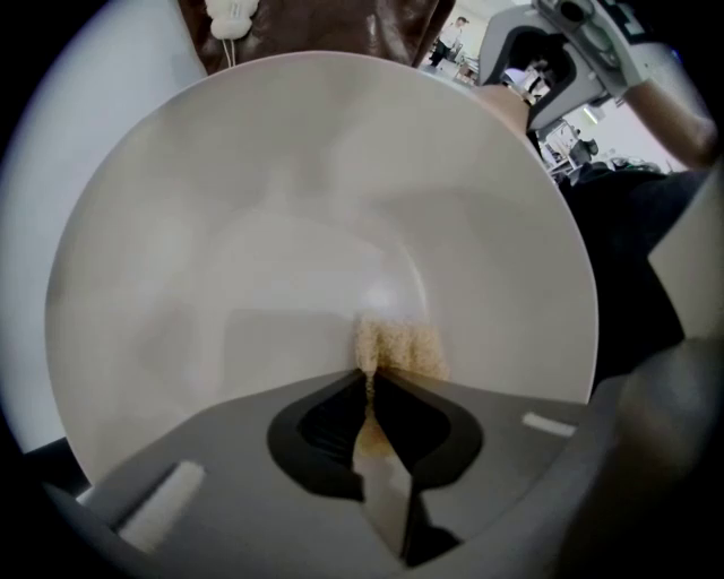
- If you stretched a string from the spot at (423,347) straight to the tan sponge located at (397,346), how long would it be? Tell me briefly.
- Roughly 21 mm.
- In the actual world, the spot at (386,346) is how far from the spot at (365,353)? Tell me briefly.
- roughly 16 mm
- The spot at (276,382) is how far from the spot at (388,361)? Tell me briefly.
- About 92 mm.
